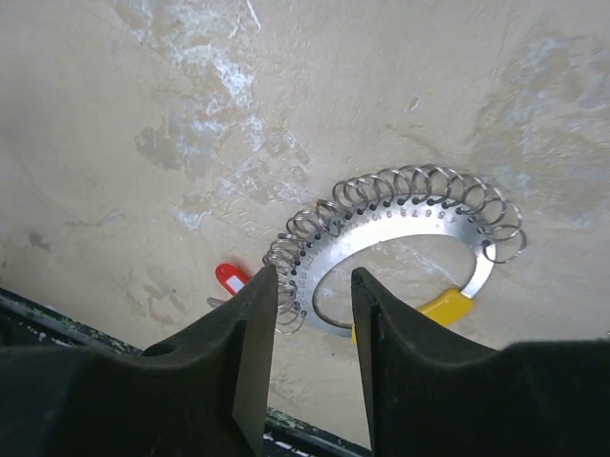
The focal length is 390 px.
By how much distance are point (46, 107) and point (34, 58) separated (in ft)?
0.11

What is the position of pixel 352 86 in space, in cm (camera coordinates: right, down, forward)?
(2.6, -7.7, 20.9)

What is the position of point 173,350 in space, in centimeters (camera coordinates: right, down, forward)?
(-2.4, 2.2, 6.9)

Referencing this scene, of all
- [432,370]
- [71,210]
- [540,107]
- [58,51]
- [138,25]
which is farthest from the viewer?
[71,210]

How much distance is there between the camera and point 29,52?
271 mm

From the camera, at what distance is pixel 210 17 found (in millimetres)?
221

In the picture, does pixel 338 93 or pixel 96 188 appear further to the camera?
pixel 96 188

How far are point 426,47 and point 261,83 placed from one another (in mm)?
93

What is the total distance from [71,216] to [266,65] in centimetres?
20.8

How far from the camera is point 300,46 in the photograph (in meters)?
0.21

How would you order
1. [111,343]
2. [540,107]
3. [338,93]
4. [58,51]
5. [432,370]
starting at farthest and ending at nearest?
[111,343] > [58,51] > [338,93] > [540,107] > [432,370]

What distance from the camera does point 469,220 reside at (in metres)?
0.21

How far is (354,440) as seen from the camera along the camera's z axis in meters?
0.30

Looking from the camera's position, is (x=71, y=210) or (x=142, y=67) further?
(x=71, y=210)

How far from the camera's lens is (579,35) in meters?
0.17

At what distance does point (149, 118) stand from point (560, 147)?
24.4 cm

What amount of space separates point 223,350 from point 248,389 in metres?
0.03

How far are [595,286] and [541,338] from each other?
4.2 cm

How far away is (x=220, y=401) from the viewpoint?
0.212 feet

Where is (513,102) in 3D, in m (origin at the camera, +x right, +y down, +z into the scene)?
(0.103, -0.062, 0.186)

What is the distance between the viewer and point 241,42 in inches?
8.67

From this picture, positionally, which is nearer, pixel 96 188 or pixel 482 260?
pixel 482 260

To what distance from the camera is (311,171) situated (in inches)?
9.15
